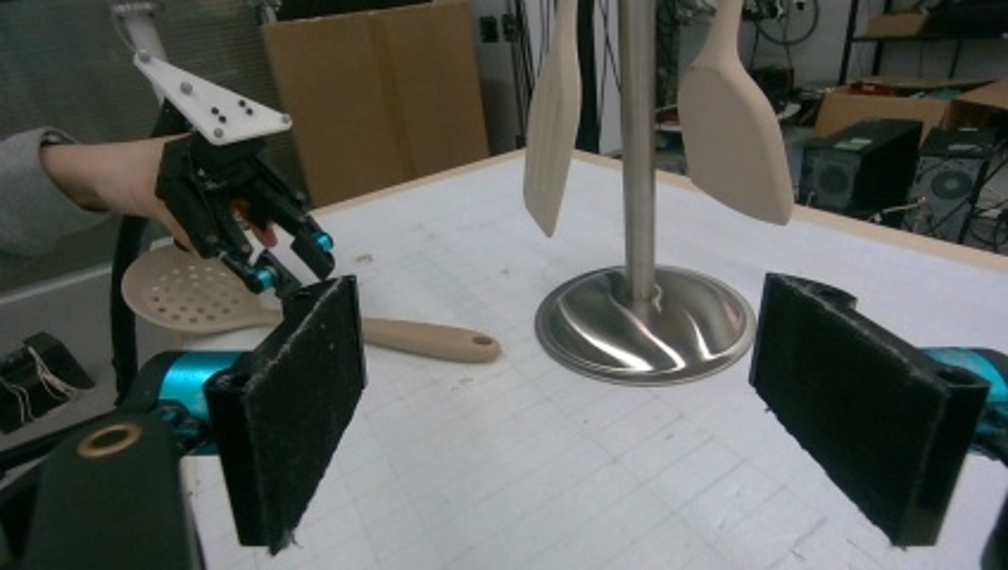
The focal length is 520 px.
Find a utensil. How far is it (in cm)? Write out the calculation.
Pixel: (733, 138)
Edge pixels: (710, 32), (747, 215)
Span in pixels = sqrt((747 - 710)**2 + (215 - 32)**2) = 187 px
True span ~ 11.4 cm
Depth = focal length * true span / span in pixels = 520 * 11.4 / 187 = 31.7 cm
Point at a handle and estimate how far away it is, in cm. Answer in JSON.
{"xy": [438, 340], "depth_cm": 35.1}
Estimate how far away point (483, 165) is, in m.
0.774
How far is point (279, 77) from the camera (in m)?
1.749
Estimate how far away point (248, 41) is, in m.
2.281
